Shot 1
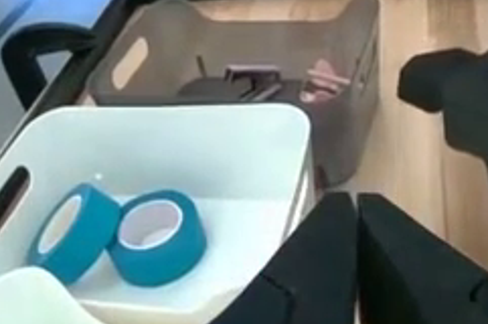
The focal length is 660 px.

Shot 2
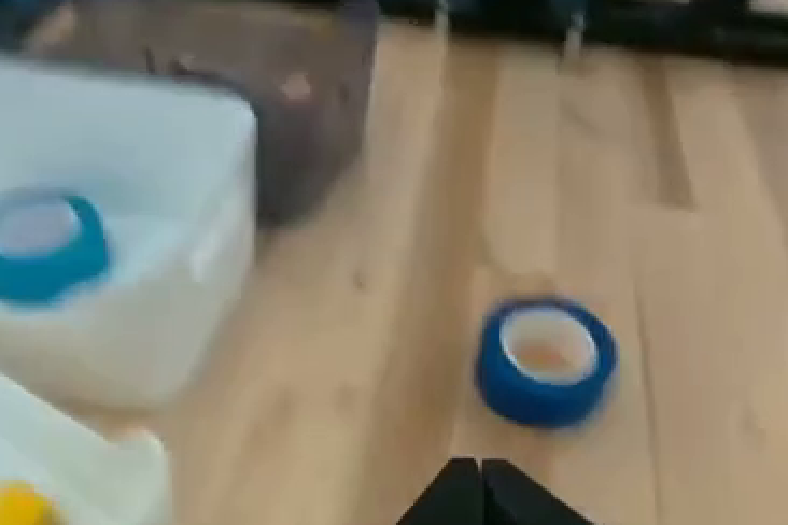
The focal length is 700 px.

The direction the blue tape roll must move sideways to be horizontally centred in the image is left.
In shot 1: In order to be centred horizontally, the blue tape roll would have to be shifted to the right.
